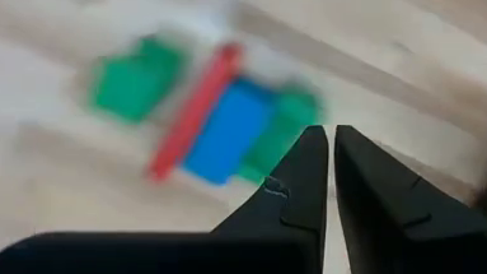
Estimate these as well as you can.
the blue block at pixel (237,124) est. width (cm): 3
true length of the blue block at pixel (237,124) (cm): 6
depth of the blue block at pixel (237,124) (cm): 24
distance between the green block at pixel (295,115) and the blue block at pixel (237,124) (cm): 3
